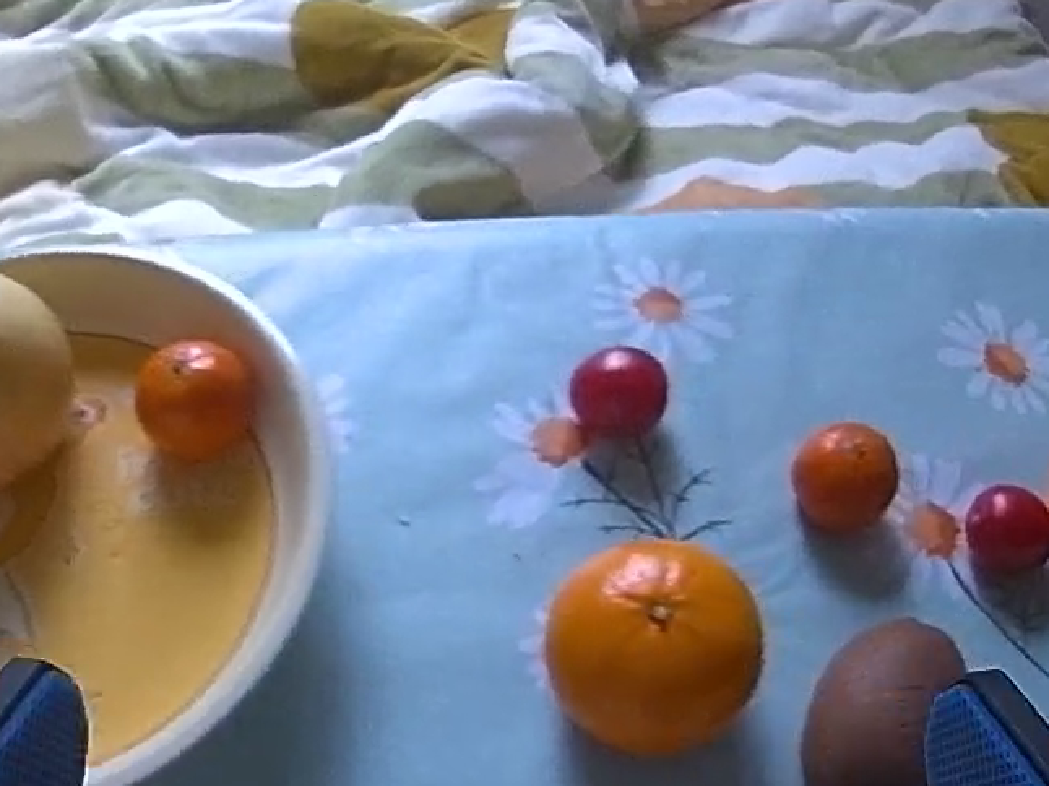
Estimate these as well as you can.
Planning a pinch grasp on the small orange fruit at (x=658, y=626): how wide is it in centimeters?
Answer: 5.6 centimetres
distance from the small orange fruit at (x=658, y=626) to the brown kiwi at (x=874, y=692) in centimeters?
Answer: 6.5 centimetres
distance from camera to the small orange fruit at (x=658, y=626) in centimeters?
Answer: 24.1 centimetres
